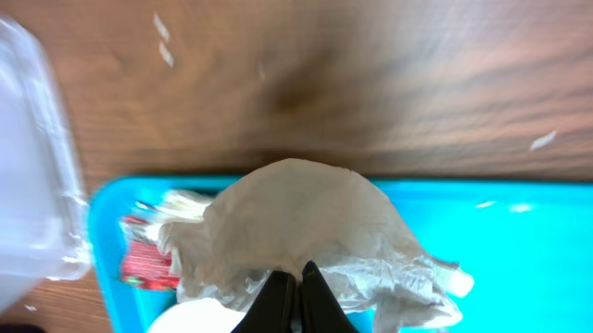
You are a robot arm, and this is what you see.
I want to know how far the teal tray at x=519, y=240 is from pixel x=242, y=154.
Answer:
approx. 17.3cm
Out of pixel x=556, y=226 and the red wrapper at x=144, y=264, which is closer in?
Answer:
pixel x=556, y=226
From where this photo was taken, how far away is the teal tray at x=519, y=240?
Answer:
approx. 17.4cm
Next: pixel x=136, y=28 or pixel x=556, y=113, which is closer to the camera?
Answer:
pixel x=556, y=113
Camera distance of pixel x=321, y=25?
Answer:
approx. 16.1cm
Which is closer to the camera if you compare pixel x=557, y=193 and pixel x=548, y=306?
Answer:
pixel x=557, y=193
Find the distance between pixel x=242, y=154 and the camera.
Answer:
approx. 19.2cm
